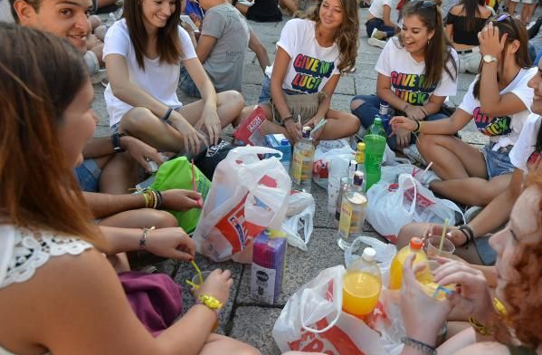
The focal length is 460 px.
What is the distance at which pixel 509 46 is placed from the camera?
9.89ft

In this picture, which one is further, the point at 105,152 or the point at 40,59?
the point at 105,152

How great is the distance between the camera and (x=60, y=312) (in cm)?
103

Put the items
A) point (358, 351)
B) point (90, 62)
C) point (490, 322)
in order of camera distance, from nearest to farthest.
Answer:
point (490, 322) < point (358, 351) < point (90, 62)

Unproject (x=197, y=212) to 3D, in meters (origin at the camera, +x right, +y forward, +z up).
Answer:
(-0.37, 2.53, -0.18)

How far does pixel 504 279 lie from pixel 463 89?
17.1ft

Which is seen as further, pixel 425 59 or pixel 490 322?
pixel 425 59

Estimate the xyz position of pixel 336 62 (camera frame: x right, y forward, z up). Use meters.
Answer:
(0.56, 3.79, 0.99)

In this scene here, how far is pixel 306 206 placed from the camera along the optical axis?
280cm

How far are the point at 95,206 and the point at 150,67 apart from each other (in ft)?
4.28

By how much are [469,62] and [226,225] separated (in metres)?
5.20

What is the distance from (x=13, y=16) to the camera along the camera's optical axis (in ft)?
9.70

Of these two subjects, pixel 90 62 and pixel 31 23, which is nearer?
pixel 31 23

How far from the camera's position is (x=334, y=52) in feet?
12.2

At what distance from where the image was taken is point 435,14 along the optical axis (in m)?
3.45

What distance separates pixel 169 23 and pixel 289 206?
60.3 inches

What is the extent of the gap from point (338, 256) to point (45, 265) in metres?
1.88

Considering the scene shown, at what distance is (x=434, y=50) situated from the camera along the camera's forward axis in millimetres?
3568

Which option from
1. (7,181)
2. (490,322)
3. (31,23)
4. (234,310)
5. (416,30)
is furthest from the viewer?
(416,30)

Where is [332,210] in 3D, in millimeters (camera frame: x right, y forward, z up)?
(419, 3051, -216)

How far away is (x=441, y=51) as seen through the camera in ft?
11.7

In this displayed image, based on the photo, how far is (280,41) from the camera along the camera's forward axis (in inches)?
144

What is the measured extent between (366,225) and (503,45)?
1.64 m
